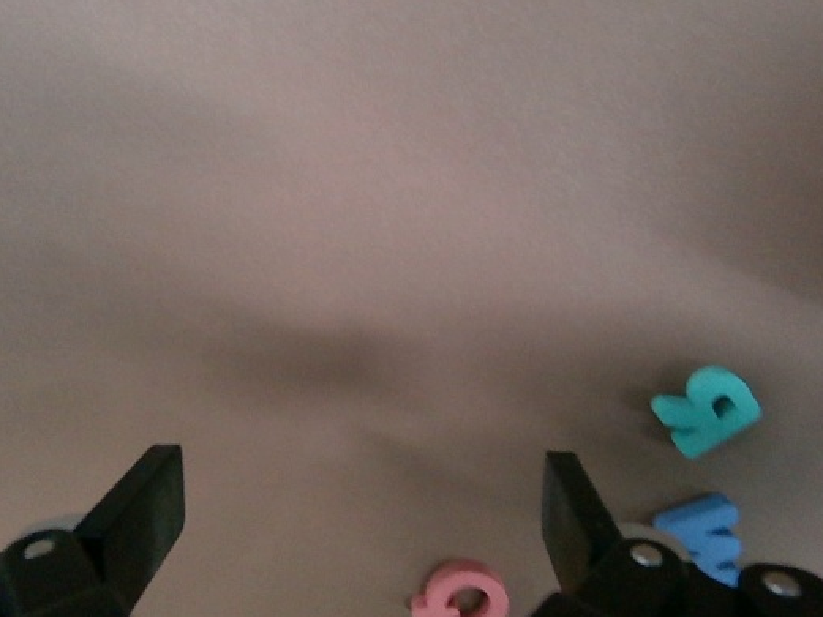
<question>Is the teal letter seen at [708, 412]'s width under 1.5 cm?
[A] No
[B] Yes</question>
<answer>[A]</answer>
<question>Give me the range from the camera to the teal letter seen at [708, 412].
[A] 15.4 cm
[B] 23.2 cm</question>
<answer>[B]</answer>
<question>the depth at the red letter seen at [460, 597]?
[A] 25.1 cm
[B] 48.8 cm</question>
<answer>[A]</answer>
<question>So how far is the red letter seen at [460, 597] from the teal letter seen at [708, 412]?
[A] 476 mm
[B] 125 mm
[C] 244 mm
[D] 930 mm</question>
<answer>[B]</answer>
